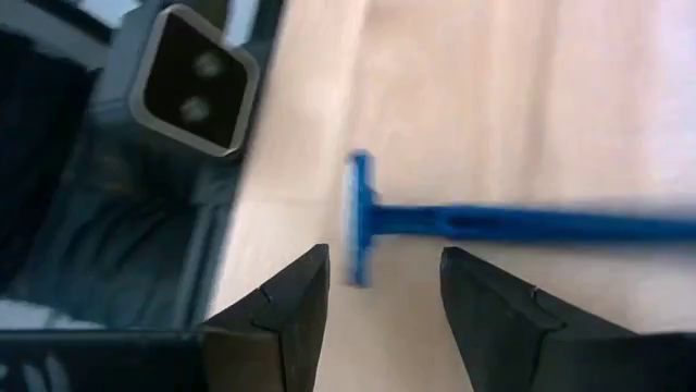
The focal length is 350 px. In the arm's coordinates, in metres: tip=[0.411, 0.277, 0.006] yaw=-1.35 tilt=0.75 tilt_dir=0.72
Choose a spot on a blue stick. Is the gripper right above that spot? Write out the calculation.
Blue stick: pixel (455, 222)
Going straight down, the gripper lands at: (389, 258)
Offset right in the image ≈ 0.021 m
Offset up in the image ≈ 0.009 m
Image right, in the arm's axes = (cos(yaw), sin(yaw)) = (cos(-1.35), sin(-1.35)) = (0.219, -0.976)
Image up, in the arm's axes = (-sin(yaw), cos(yaw)) = (0.976, 0.219)
Move = offset right * image right + offset up * image up = 0.021 * (0.219, -0.976) + 0.009 * (0.976, 0.219) = (0.013, -0.019) m
Goal = tip + move = (0.411, 0.277) + (0.013, -0.019) = (0.424, 0.258) m
Length of the move = sqrt(0.013^2 + (-0.019)^2) = 0.023 m
Lined up (within 0.02 m)? 0.023 >= 0.02, so no
